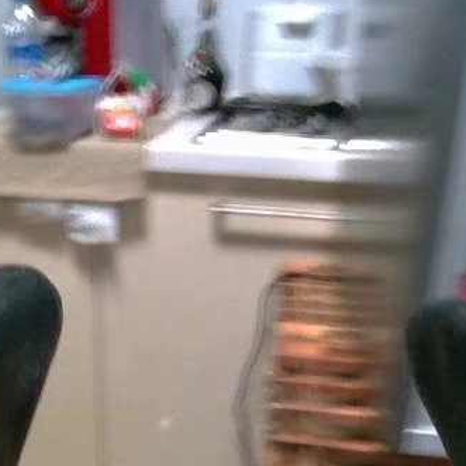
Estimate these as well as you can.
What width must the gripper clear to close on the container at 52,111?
12 centimeters
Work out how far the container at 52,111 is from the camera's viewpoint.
82 centimeters
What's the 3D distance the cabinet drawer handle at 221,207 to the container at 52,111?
28 centimeters
